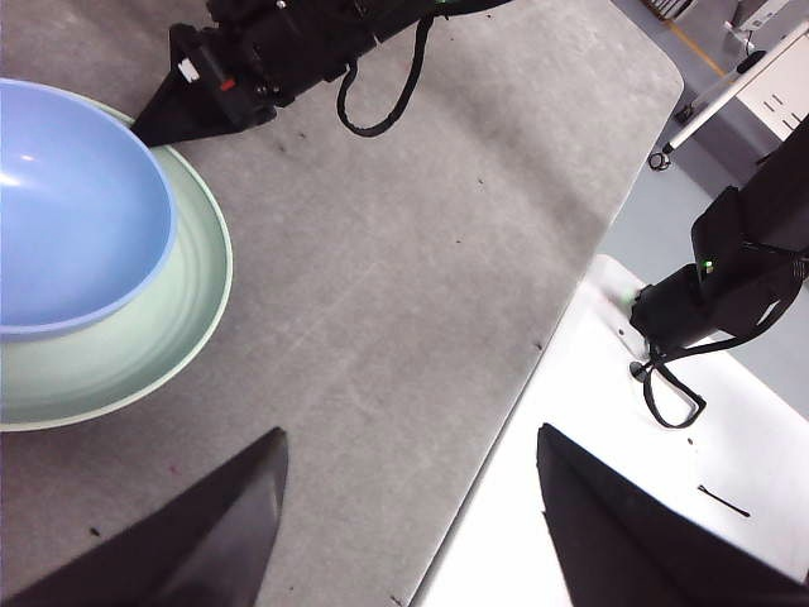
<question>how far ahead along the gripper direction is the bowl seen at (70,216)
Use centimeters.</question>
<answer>~20.2 centimeters.</answer>
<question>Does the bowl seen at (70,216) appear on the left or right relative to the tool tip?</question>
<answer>Left.</answer>
